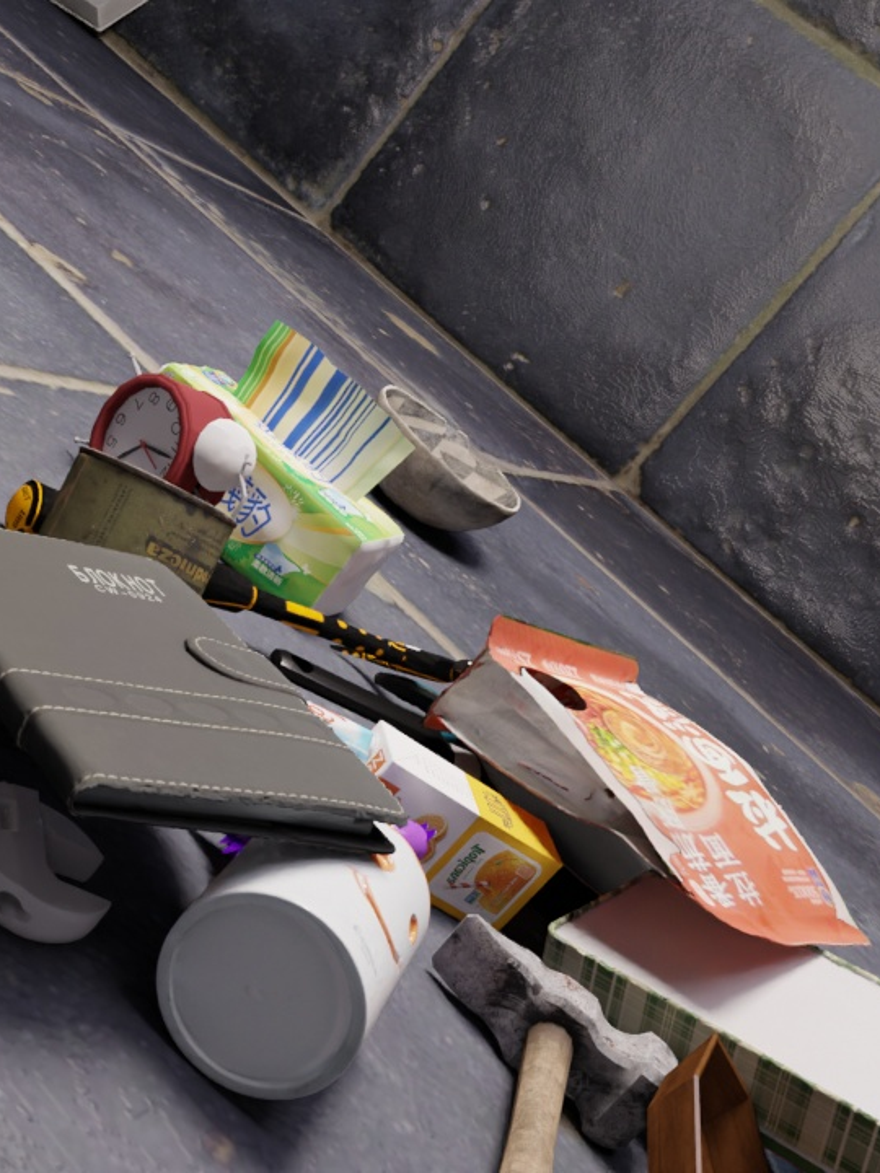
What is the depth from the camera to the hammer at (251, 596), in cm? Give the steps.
Opposite edges: (10, 499), (466, 667)
Real span across the view ~ 28.9 cm
Apparent span = sqrt((466 - 10)**2 + (667 - 499)**2) = 486 px
Focal length ~ 1500 px
Depth = focal length * real span / apparent span = 1500 * 28.9 / 486 = 89.2 cm
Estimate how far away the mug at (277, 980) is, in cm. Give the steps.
Opposite edges: (289, 845), (289, 1101)
Real span across the view ~ 9.9 cm
Apparent span = 1101 - 845 = 256 px
Depth = focal length * real span / apparent span = 1500 * 9.9 / 256 = 58.0 cm
